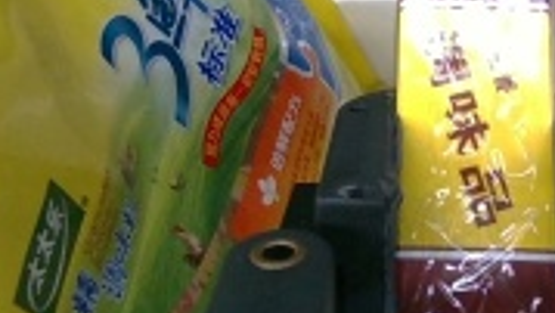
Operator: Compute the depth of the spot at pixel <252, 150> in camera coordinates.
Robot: Approx. 15.1 cm
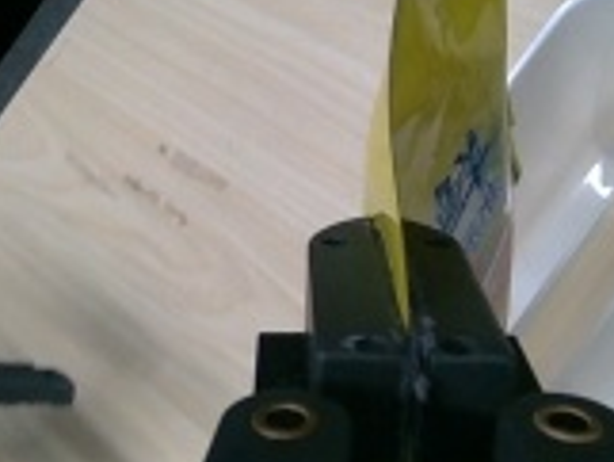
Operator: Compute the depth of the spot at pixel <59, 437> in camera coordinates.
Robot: Approx. 41.3 cm
